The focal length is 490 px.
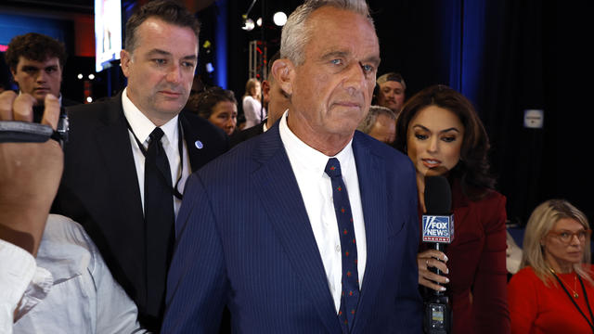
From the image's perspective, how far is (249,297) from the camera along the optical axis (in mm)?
1293

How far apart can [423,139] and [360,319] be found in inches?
43.7

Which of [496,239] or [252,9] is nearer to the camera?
[496,239]

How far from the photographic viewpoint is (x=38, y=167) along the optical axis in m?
0.65

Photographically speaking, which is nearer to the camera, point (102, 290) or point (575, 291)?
point (102, 290)

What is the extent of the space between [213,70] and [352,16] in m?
11.2

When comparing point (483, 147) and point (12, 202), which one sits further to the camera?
point (483, 147)

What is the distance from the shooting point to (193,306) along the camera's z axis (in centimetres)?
129

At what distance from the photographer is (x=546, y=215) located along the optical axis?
336 cm

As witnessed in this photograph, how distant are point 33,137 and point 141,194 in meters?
1.09

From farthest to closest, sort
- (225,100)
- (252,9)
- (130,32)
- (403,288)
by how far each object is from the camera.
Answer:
1. (252,9)
2. (225,100)
3. (130,32)
4. (403,288)

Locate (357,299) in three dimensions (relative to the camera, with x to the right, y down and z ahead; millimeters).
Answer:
(163, 354, 1318)

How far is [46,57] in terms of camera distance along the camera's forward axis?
314 centimetres

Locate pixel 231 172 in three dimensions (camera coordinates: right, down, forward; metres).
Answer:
(-0.18, 0.01, 1.38)

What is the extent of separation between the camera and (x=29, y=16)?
1414 centimetres

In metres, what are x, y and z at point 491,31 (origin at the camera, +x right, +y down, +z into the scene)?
(2.54, -1.77, 6.42)

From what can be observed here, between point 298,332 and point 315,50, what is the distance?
766 millimetres

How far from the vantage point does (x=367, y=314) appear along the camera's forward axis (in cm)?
133

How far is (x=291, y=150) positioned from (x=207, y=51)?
1121 cm

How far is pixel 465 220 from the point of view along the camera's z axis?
205 cm

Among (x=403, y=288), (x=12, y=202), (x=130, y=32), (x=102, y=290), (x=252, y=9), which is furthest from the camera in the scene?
(x=252, y=9)

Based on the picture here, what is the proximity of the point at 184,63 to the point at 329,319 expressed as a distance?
1181mm

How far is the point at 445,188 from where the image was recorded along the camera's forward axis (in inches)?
61.7
